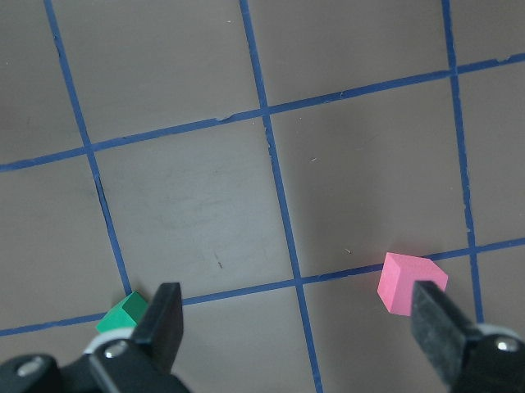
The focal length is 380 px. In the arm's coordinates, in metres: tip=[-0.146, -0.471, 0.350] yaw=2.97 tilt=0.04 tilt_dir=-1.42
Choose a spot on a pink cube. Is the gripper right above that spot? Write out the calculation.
Pink cube: at (402, 269)
Where the gripper would land: (287, 179)
Error right in the picture ≈ 0.137 m
Error up in the picture ≈ -0.103 m
Picture right, in the arm's axes = (cos(yaw), sin(yaw)) = (cos(2.97), sin(2.97)) = (-0.985, 0.171)
Picture up, in the arm's axes = (-sin(yaw), cos(yaw)) = (-0.171, -0.985)
Move = error right × picture right + error up × picture up = 0.137 × (-0.985, 0.171) + (-0.103) × (-0.171, -0.985) = (-0.117, 0.125) m
Goal = tip + move = (-0.146, -0.471) + (-0.117, 0.125) = (-0.263, -0.346) m
Distance to move = √((-0.117)² + 0.125²) = 0.171 m
Lined up (within 0.02 m)? 0.171 ≥ 0.02, so no
